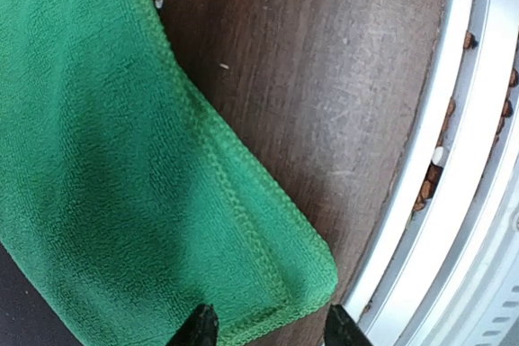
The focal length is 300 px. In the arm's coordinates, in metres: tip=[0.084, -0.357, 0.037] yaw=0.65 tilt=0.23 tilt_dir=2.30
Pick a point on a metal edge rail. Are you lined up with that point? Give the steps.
Metal edge rail: pixel (474, 208)
Where the gripper would land: (269, 289)
Offset right in the picture ≈ 0.092 m
Offset up in the picture ≈ 0.028 m
Picture right, in the arm's axes = (cos(yaw), sin(yaw)) = (cos(0.65), sin(0.65)) = (0.796, 0.605)
Picture up, in the arm's axes = (-sin(yaw), cos(yaw)) = (-0.605, 0.796)
Move = offset right × picture right + offset up × picture up = 0.092 × (0.796, 0.605) + 0.028 × (-0.605, 0.796) = (0.056, 0.078) m
New position = tip + move = (0.084, -0.357) + (0.056, 0.078) = (0.140, -0.279) m
Length of the move = √(0.056² + 0.078²) = 0.096 m
Lined up (within 0.02 m)? 0.096 ≥ 0.02, so no
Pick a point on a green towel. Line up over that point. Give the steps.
Green towel: pixel (105, 163)
Where the gripper would land: (269, 289)
Offset right in the picture ≈ -0.063 m
Offset up in the picture ≈ 0.049 m
Picture right, in the arm's axes = (cos(yaw), sin(yaw)) = (cos(0.65), sin(0.65)) = (0.796, 0.605)
Picture up, in the arm's axes = (-sin(yaw), cos(yaw)) = (-0.605, 0.796)
Move = offset right × picture right + offset up × picture up = -0.063 × (0.796, 0.605) + 0.049 × (-0.605, 0.796) = (-0.080, 0.001) m
New position = tip + move = (0.084, -0.357) + (-0.080, 0.001) = (0.004, -0.356) m
Length of the move = √((-0.080)² + 0.001²) = 0.080 m
Lined up to begin with (within 0.02 m)? 0.080 ≥ 0.02, so no
